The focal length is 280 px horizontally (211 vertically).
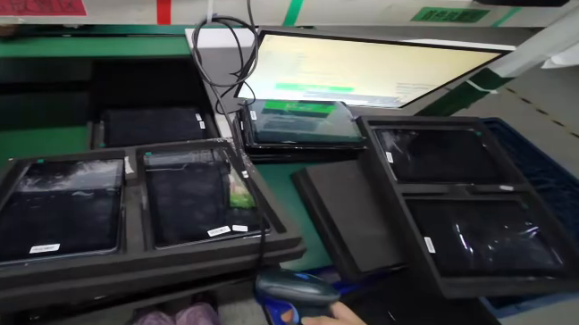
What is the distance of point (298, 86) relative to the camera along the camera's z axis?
0.64 meters

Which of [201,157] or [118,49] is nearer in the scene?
[201,157]

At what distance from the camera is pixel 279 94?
639mm

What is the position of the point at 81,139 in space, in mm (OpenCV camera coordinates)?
(-469, -60, 549)

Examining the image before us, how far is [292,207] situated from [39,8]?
2.067ft

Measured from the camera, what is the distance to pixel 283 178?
70.4 centimetres

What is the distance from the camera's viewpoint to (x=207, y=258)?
363 millimetres

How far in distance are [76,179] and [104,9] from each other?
4.223 ft

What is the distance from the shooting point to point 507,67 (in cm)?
64.0

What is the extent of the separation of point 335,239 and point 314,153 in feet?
0.74

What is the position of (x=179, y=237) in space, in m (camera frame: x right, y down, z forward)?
(-0.147, 0.133, 0.375)

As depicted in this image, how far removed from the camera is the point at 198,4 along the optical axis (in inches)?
10.63

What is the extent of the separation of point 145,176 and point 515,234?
0.71m

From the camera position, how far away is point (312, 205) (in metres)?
0.67

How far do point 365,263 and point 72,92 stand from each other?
2.720 feet

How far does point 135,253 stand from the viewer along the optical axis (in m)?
0.32

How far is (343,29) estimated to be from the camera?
1.469 ft

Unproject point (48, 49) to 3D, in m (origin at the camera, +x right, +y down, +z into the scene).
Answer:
(-0.742, -0.460, 0.671)

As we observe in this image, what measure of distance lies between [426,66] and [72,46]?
1045 mm
